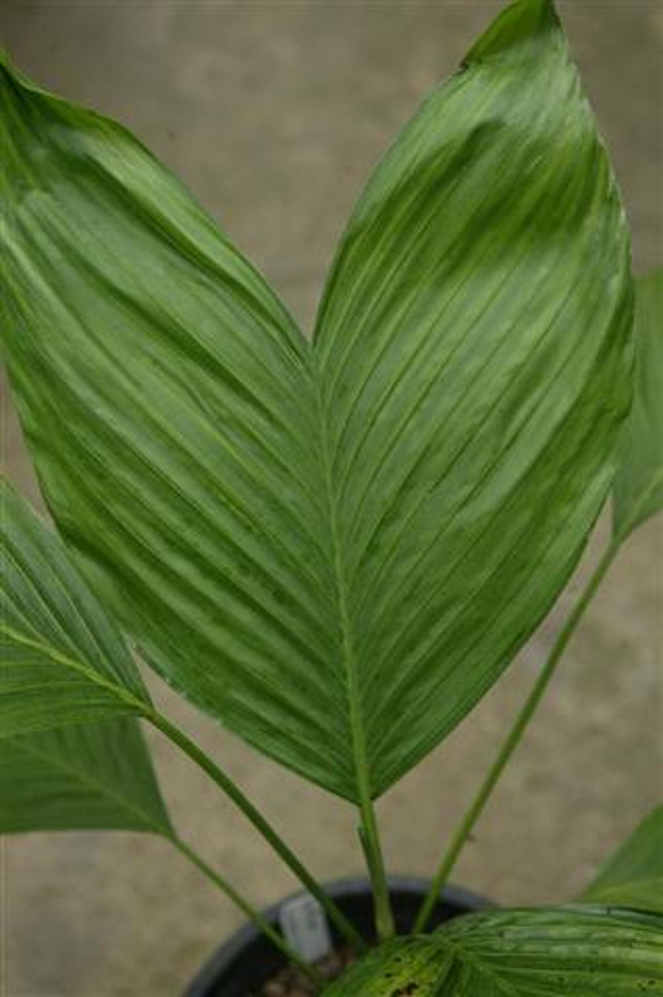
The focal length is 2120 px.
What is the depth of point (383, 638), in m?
0.713
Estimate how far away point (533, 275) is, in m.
0.689
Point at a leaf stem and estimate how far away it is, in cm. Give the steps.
Position in the image: (512, 738)
Endpoints: (412, 929), (616, 539)
Size in the image = sqrt((616 - 412)**2 + (929 - 539)**2) = 440 px
Real size ~ 17.0 cm
Depth = focal length * real size / size in the image = 2120 * 17.0 / 440 = 81.9 cm
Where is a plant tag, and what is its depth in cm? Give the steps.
Position in the image: (306, 927)
Endpoints: (294, 898), (319, 958)
Size in the image = sqrt((319 - 294)**2 + (958 - 898)**2) = 65 px
Real size ~ 2.9 cm
Depth = focal length * real size / size in the image = 2120 * 2.9 / 65 = 94.6 cm
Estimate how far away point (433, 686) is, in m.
0.717
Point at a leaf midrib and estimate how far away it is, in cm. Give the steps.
Position in the image: (343, 607)
Endpoints: (314, 349), (364, 802)
Size in the image = sqrt((364 - 314)**2 + (802 - 349)**2) = 456 px
Real size ~ 15.4 cm
Depth = focal length * real size / size in the image = 2120 * 15.4 / 456 = 71.6 cm
